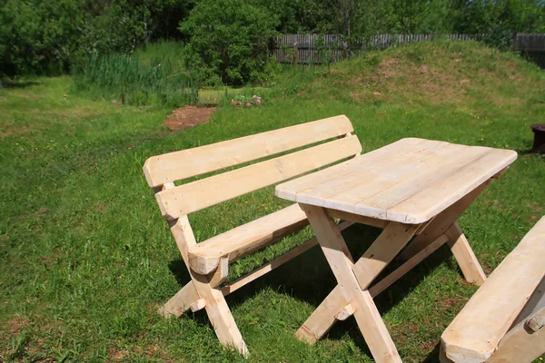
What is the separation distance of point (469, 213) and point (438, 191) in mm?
2521

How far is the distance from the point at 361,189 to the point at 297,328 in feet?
3.41

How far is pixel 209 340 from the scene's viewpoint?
110 inches

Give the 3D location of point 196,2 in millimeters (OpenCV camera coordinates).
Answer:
(-2982, -7053, 19203)

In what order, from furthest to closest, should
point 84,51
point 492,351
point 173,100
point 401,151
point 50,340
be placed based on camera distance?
point 84,51 → point 173,100 → point 401,151 → point 50,340 → point 492,351

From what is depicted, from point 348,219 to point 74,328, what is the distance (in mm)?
1751

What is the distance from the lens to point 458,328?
178 cm

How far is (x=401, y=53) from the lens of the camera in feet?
40.3

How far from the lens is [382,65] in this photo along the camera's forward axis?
11875 mm

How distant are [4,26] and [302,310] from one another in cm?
1192

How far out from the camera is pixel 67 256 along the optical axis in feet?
12.2

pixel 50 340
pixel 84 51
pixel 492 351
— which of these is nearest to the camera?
pixel 492 351

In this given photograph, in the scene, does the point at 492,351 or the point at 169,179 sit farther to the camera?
the point at 169,179

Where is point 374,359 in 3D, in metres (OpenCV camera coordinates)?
(0.53, 0.92, 2.53)

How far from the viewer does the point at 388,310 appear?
3.16m

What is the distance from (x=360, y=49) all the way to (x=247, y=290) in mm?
13472

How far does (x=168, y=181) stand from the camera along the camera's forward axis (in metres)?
2.62

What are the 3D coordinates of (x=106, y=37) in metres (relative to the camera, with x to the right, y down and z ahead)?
(-5.35, -4.64, 15.75)

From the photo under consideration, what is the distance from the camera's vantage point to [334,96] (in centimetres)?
1081

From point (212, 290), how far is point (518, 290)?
145cm

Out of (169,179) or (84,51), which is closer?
(169,179)

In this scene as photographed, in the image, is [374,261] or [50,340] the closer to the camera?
[374,261]

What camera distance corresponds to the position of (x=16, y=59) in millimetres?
13461
